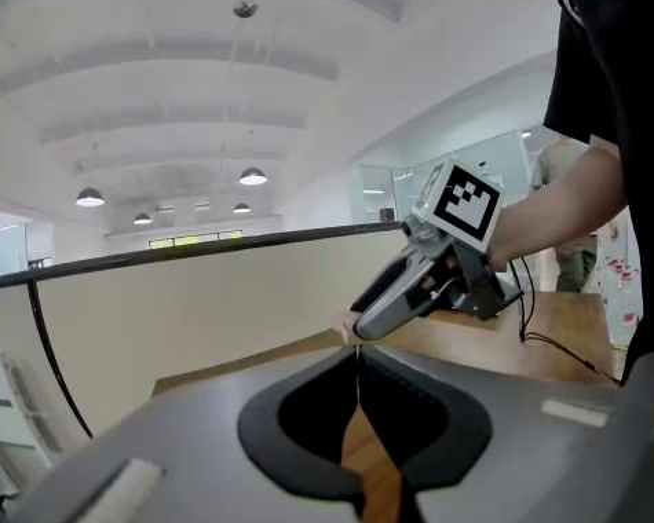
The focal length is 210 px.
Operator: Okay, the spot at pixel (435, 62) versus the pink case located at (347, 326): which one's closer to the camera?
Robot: The pink case located at (347, 326)
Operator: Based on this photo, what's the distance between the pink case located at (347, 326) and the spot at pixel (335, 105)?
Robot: 397 centimetres
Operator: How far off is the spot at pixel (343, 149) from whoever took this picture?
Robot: 315 centimetres
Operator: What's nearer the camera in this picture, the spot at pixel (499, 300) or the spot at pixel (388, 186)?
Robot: The spot at pixel (499, 300)
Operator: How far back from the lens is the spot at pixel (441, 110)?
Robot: 175 centimetres
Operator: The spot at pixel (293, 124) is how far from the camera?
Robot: 381 centimetres
